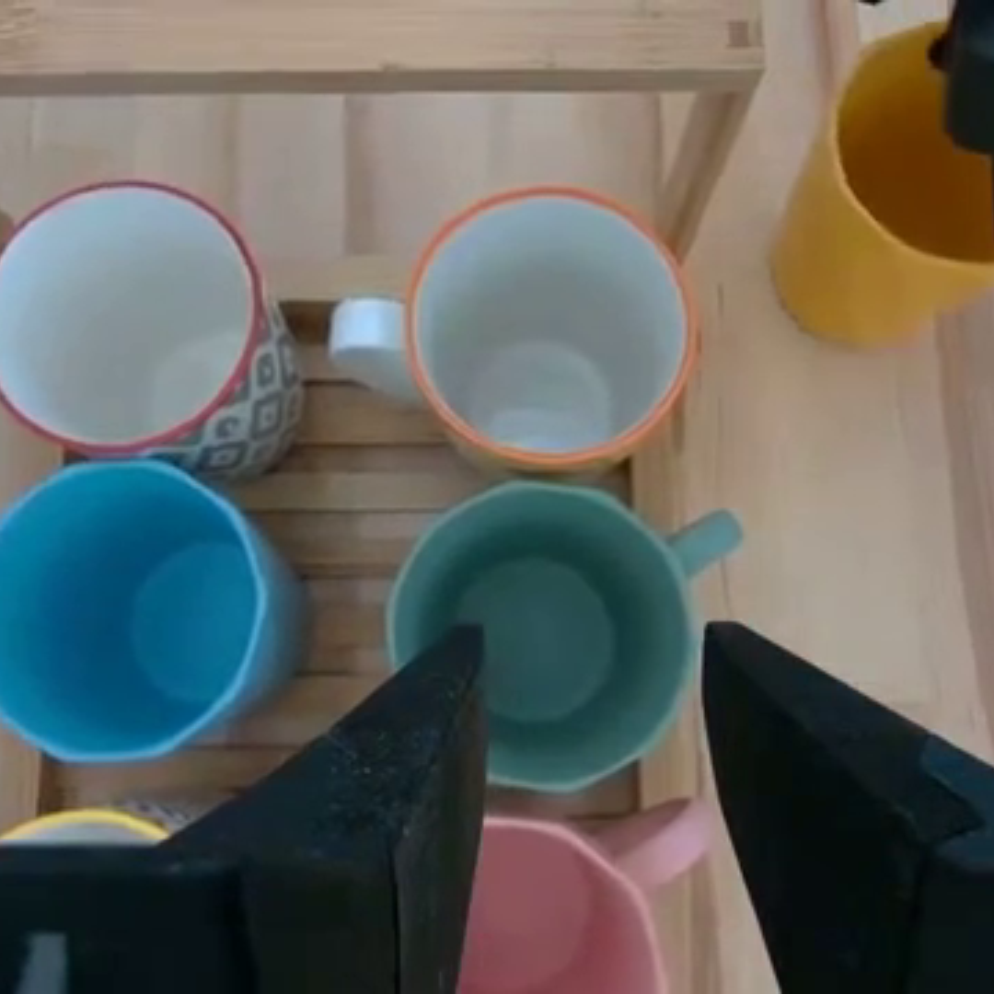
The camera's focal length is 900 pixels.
Along the approach vector, what's the offset from the TCP to the green mug located at (x=534, y=622)? Round it.
=> I'd say 22 cm.
How far does the hand have to reach forward to get level with the pink mug located at (x=570, y=898)? Round it.
=> It's 16 cm.
In the image, to point at the pink mug located at (x=570, y=898), up or down for the end effector?
=> Shift down, then it points at the pink mug located at (x=570, y=898).
